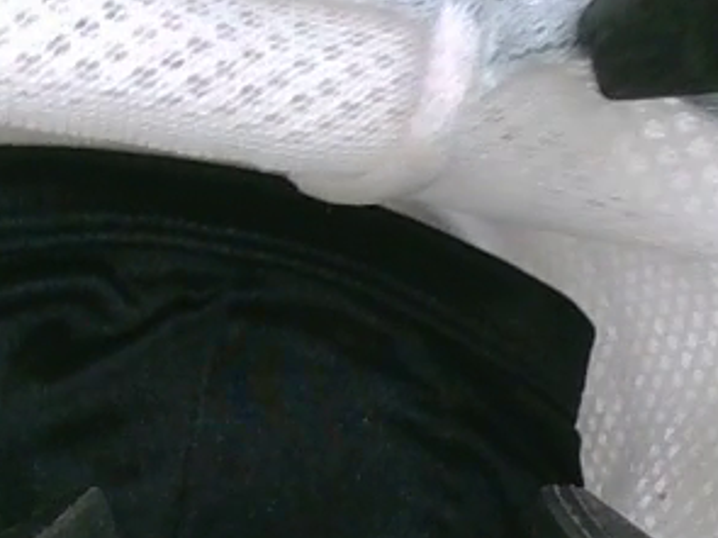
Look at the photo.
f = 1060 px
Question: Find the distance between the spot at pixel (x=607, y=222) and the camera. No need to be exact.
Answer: 0.14 metres

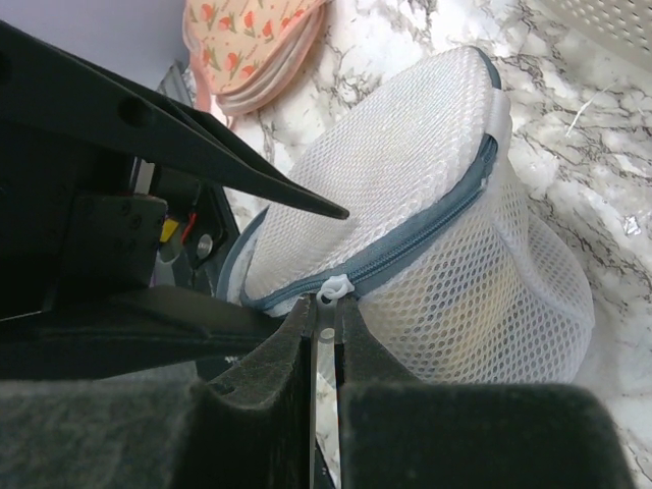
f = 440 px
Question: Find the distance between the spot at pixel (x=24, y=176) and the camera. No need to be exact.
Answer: 0.13 metres

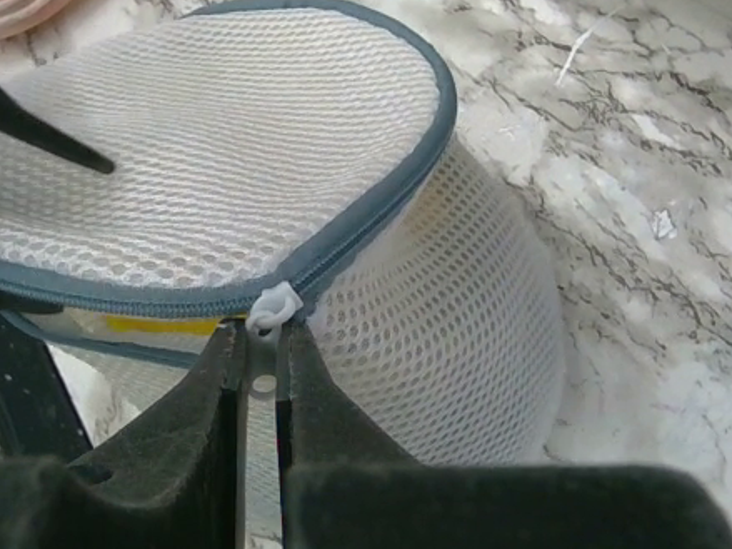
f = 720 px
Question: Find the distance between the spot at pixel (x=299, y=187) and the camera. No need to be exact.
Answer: 0.17 metres

